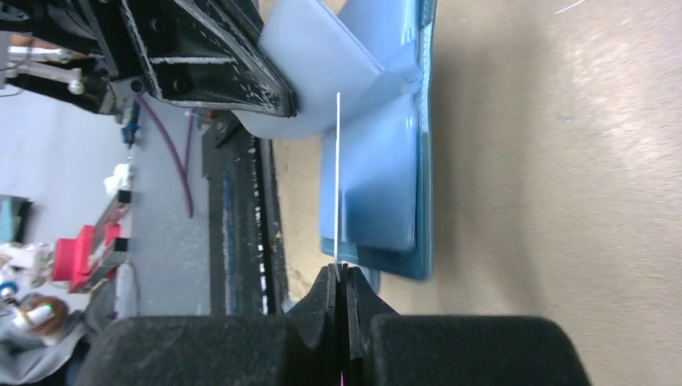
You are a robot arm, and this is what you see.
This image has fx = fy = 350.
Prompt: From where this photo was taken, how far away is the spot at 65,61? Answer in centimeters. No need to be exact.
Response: 135 centimeters.

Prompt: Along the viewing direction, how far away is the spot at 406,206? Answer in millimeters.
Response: 136 millimeters.

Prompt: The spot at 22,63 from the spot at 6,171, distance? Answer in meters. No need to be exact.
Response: 1.82 meters.

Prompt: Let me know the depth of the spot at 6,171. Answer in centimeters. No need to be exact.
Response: 234 centimeters.

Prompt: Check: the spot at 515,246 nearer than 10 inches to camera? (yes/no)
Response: Yes.

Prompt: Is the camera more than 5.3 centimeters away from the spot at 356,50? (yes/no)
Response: Yes.

